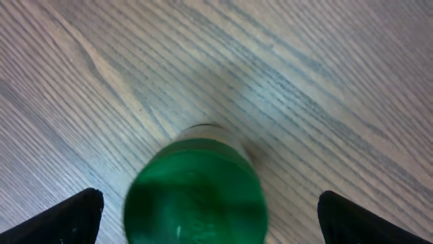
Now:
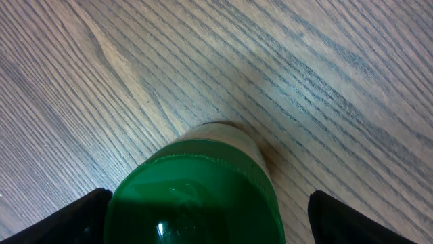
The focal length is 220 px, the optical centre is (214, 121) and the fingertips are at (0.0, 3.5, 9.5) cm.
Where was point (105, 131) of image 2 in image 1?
[100, 139]
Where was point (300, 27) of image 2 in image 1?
[270, 40]
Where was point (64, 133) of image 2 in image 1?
[60, 143]
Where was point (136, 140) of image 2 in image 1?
[131, 145]
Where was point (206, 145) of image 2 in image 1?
[202, 142]
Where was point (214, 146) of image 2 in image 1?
[208, 143]
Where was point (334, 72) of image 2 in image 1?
[300, 76]
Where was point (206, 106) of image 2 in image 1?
[193, 111]
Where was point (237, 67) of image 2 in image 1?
[219, 75]
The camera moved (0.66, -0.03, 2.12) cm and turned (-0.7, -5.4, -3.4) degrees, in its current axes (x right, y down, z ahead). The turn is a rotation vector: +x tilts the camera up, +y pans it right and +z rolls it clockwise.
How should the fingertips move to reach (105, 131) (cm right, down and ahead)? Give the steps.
In image 1: (100, 139)
Lens distortion: small
Without the rotation = (100, 139) rotated by (0.7, 5.4, 3.4) degrees = (124, 130)
Parallax in x = 124 - 105 = 19 px
Pixels from centre = 124 - 214 = -90 px
Depth = (focal length * move right - pixels from centre * move ahead) / parallax = (220 * 0.66 - (-90) * 2.12) / 19 = (145.2 - (-190.8)) / 19 = 336 / 19 = 17.7 cm
Right of the camera ~ -8.9 cm
Down from the camera ~ 0.9 cm
From the fingertips = (right, down, depth) - fingertips = (-8.9, 0.9, 17.7) - (0.0, 3.5, 9.5) = (-8.9, -2.6, 8.2) cm
Between the fingers? no
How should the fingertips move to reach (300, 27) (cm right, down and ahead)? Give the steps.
In image 1: (270, 40)
Lens distortion: small
Without the rotation = (270, 40) rotated by (0.7, 5.4, 3.4) degrees = (298, 39)
Parallax in y = 39 - 27 = 12 px
Pixels from centre = 39 - 121 = -82 px
Depth = (focal length * move down - pixels from centre * move ahead) / parallax = (220 * (-0.03) - (-82) * 2.12) / 12 = (-6.6 - (-173.84)) / 12 = 167.24 / 12 = 13.9 cm
Right of the camera = (x - centre x) * depth / focal length = (300 - 214) * 13.9 / 220 = 5.4 cm
Down from the camera = (y - centre y) * depth / focal length = (27 - 121) * 13.9 / 220 = -5.9 cm
From the fingertips = (right, down, depth) - fingertips = (5.4, -5.9, 13.9) - (0.0, 3.5, 9.5) = (5.4, -9.4, 4.4) cm
Between the fingers? no
